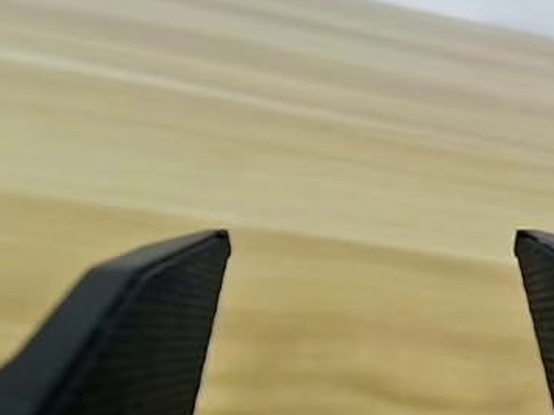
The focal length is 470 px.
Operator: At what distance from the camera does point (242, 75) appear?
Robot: Roughly 344 mm.
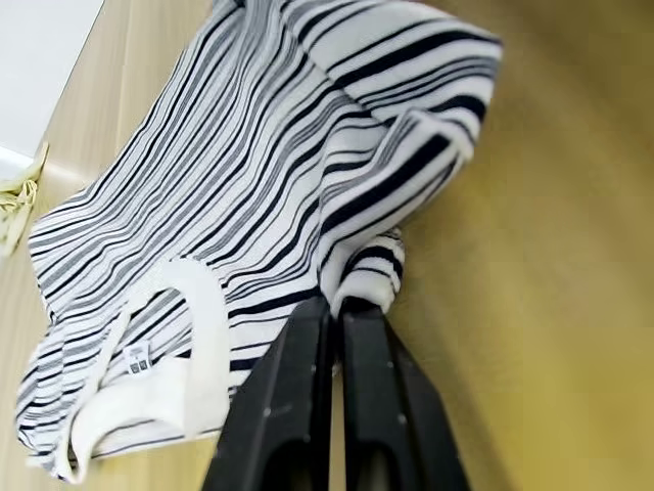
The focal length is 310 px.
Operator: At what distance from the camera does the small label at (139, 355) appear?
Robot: Roughly 166 mm.
